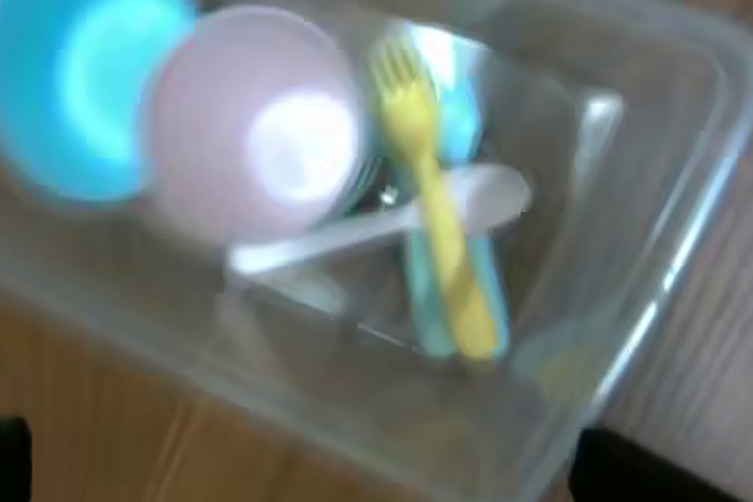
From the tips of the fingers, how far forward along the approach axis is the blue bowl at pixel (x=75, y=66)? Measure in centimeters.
24.3
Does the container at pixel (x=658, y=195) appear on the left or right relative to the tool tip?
right
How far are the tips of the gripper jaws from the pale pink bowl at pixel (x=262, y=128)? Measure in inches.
4.0
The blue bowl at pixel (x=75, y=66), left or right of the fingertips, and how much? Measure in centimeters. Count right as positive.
-12.7
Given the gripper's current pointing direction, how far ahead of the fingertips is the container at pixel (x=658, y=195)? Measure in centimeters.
16.9
